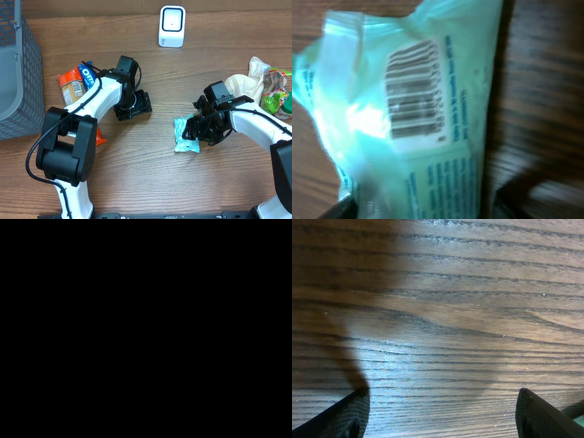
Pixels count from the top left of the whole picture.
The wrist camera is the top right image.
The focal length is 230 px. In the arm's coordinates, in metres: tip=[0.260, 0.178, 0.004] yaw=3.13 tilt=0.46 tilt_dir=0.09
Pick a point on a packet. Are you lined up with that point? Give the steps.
Packet: pixel (421, 209)
Where the gripper would land: (424, 207)
Gap right in the image ≈ 0.004 m
Gap up in the image ≈ 0.012 m
Image right, in the arm's axes = (cos(yaw), sin(yaw)) = (cos(3.13), sin(3.13)) = (-1.000, 0.012)
Image up, in the arm's axes = (-sin(yaw), cos(yaw)) = (-0.012, -1.000)
Move = gap right * image right + gap up * image up = 0.004 * (-1.000, 0.012) + 0.012 * (-0.012, -1.000) = (-0.004, -0.012) m
New position = tip + move = (0.260, 0.178) + (-0.004, -0.012) = (0.256, 0.166) m
Length of the move = sqrt((-0.004)^2 + (-0.012)^2) = 0.013 m
Lined up (within 0.02 m)? 0.013 < 0.02, so yes
